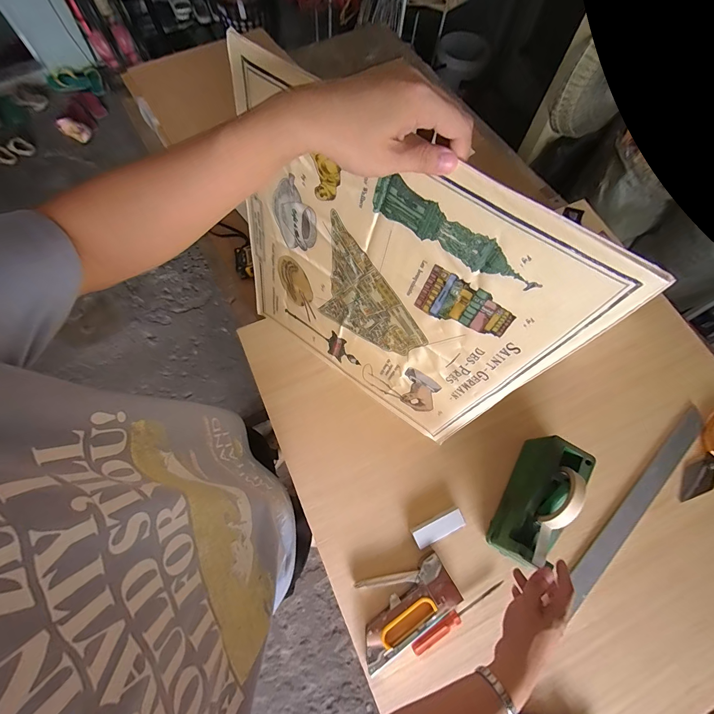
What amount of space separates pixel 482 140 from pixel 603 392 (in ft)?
2.478

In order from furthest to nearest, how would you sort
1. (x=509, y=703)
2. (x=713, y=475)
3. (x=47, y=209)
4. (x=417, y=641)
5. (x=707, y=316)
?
(x=707, y=316) > (x=713, y=475) > (x=417, y=641) > (x=509, y=703) > (x=47, y=209)

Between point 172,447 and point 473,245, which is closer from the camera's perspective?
point 473,245

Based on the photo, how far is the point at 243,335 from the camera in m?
0.674

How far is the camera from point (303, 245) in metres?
0.470

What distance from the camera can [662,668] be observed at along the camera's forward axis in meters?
0.536

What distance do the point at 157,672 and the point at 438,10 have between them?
266.8 cm

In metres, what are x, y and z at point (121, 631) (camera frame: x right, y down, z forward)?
(-0.148, 0.172, 0.209)

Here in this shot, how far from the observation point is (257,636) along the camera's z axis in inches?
13.46

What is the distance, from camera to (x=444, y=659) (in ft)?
1.709

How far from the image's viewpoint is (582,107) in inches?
45.24

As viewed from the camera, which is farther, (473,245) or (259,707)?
(259,707)

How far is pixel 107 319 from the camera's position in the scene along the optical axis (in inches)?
60.18

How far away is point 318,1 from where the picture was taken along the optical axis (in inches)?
69.10

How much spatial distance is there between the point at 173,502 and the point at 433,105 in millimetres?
384

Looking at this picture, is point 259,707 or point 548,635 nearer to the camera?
point 548,635

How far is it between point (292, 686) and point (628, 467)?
1.272 metres

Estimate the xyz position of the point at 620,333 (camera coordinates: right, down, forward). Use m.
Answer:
(0.571, -0.050, 0.719)

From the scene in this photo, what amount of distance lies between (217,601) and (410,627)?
1.167ft

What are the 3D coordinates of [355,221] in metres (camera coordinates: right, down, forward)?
(-0.001, -0.157, 0.386)

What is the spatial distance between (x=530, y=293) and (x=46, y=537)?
1.318ft

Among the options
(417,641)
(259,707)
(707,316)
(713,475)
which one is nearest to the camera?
(417,641)

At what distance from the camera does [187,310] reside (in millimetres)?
1569
